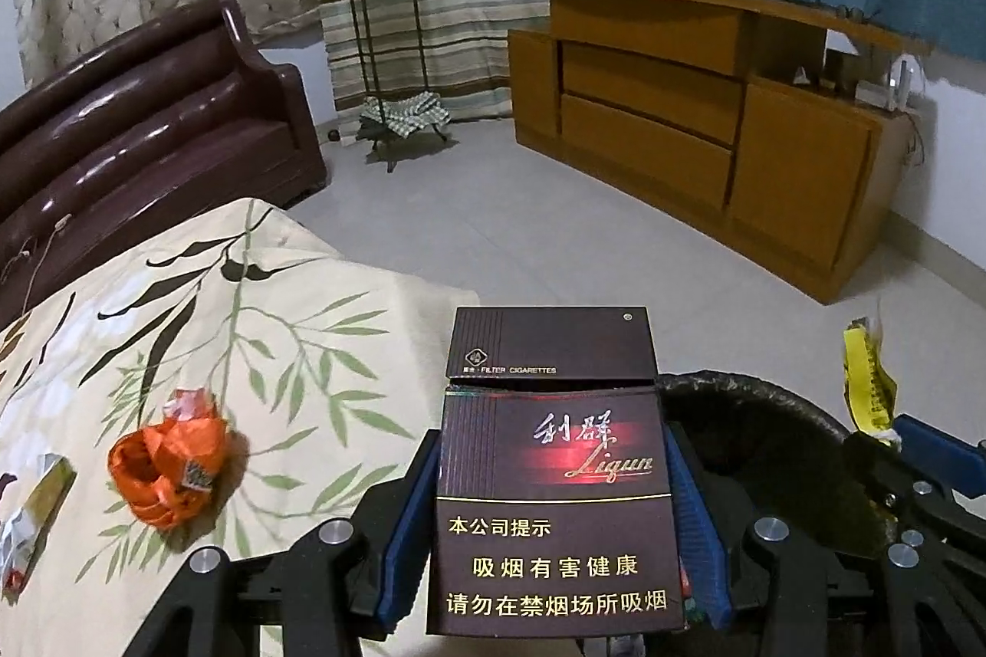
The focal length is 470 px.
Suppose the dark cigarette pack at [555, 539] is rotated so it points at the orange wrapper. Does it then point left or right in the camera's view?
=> left
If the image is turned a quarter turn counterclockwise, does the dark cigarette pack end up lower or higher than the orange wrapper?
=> higher
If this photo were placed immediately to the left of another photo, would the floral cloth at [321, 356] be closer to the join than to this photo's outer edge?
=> no
